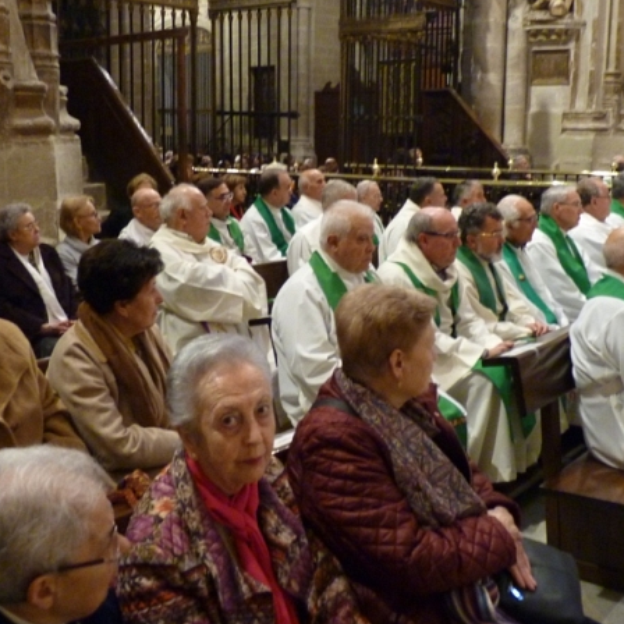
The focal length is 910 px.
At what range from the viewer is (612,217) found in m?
7.46

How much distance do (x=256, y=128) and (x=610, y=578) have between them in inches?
427

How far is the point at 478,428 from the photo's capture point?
4175mm

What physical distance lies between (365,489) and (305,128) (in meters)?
13.9

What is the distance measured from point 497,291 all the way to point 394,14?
22.4 ft

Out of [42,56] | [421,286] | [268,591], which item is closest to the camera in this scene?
[268,591]

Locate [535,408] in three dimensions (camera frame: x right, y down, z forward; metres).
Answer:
(0.85, 0.37, 3.47)

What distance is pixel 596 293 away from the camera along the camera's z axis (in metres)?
3.63

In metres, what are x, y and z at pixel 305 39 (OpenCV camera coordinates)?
(-0.11, -4.73, 15.68)

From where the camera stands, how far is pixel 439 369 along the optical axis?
4.27 meters

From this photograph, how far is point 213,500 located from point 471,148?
418 inches

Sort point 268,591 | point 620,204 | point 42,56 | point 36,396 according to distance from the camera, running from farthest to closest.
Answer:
1. point 620,204
2. point 42,56
3. point 36,396
4. point 268,591

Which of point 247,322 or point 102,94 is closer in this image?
point 247,322

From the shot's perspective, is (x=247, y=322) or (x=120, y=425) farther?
(x=247, y=322)

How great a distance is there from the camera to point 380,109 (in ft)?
38.8

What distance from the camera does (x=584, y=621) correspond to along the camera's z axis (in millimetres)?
2360

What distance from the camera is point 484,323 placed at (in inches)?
186

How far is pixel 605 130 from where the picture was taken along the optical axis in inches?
483

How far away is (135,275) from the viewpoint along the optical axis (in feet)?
9.12

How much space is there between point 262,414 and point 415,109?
34.3ft

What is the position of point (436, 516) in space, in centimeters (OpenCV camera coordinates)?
(30, 49, 219)

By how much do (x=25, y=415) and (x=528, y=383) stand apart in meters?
1.86
